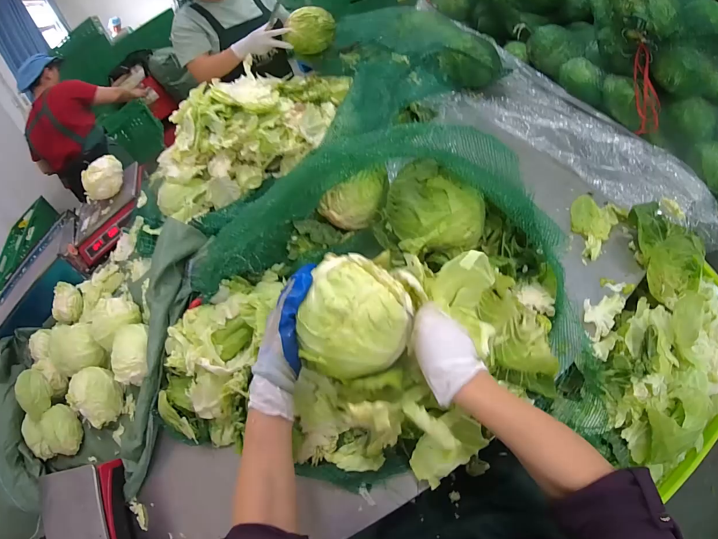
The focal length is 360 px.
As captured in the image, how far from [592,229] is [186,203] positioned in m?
0.929

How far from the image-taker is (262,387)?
15.02 inches

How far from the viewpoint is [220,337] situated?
57.1cm

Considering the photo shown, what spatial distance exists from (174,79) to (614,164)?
2589 mm

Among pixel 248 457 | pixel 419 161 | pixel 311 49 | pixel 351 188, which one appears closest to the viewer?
pixel 248 457

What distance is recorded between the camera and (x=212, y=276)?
619mm

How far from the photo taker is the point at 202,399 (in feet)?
1.745

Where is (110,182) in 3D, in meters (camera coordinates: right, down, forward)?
(-0.761, -0.261, 0.865)

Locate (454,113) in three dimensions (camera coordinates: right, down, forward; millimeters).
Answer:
(247, -413, 853)

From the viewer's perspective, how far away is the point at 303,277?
423 millimetres

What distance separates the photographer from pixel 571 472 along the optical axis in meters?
0.252

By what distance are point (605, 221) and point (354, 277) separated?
0.528m

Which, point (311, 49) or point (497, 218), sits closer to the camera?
point (497, 218)

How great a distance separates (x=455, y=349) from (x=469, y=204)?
9.41 inches

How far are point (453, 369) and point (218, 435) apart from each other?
42.8 cm

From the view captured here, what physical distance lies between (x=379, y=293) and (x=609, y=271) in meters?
0.451

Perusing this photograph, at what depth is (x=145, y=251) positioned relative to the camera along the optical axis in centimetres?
82.2

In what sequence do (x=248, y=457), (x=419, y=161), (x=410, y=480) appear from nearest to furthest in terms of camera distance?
1. (x=248, y=457)
2. (x=410, y=480)
3. (x=419, y=161)

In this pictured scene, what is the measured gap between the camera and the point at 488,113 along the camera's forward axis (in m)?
0.820

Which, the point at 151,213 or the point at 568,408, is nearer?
the point at 568,408

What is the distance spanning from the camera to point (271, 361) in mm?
400

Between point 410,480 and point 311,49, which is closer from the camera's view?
point 410,480

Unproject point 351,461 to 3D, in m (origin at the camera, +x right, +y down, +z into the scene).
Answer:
(-0.014, 0.273, 0.455)
